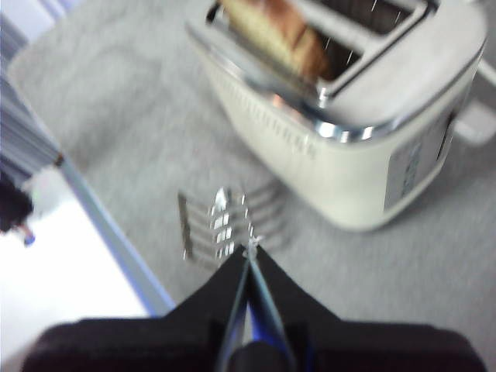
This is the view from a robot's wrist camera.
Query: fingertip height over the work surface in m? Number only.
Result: 0.247
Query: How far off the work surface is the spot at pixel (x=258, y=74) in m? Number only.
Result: 0.178
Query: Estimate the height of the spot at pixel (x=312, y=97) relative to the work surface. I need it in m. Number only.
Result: 0.180
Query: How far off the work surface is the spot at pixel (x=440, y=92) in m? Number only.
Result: 0.173
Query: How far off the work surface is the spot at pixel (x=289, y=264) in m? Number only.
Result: 0.000
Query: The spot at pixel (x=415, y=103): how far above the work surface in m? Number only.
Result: 0.176
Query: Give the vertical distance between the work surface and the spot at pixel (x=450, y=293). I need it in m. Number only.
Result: 0.000
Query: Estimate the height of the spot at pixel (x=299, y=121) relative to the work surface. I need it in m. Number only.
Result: 0.175
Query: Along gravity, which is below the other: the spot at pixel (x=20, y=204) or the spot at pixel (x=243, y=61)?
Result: spot at pixel (x=20, y=204)
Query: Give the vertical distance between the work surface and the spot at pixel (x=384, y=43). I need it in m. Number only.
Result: 0.182
